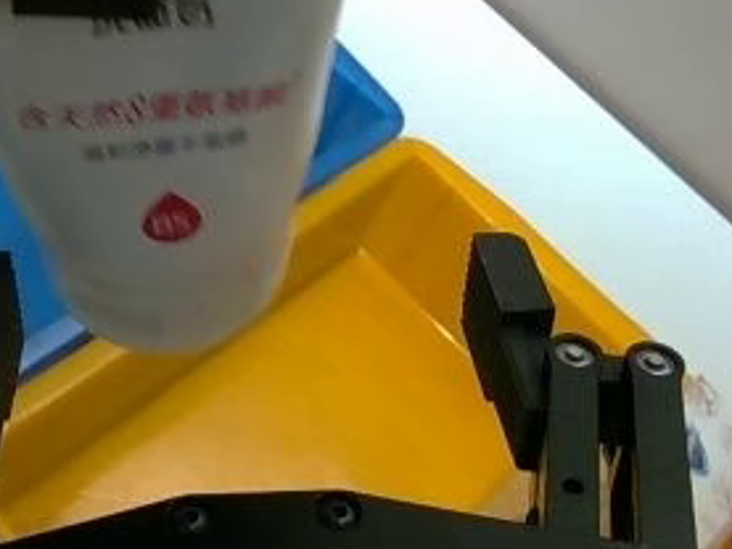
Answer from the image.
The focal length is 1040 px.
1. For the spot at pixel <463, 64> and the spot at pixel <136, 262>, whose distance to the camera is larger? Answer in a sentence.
Between the spot at pixel <463, 64> and the spot at pixel <136, 262>, the greater distance from the camera belongs to the spot at pixel <463, 64>.
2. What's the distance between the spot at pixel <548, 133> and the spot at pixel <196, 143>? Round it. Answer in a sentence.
The segment joining the spot at pixel <548, 133> and the spot at pixel <196, 143> has a length of 45 cm.
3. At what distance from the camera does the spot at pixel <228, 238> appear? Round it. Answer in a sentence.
The depth at the spot at pixel <228, 238> is 15 cm.
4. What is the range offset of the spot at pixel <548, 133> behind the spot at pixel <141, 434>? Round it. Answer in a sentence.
The spot at pixel <548, 133> is farther from the camera than the spot at pixel <141, 434> by 17 cm.
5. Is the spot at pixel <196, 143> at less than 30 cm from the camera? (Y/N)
Y
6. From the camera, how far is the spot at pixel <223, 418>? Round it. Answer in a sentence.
The spot at pixel <223, 418> has a depth from the camera of 41 cm.
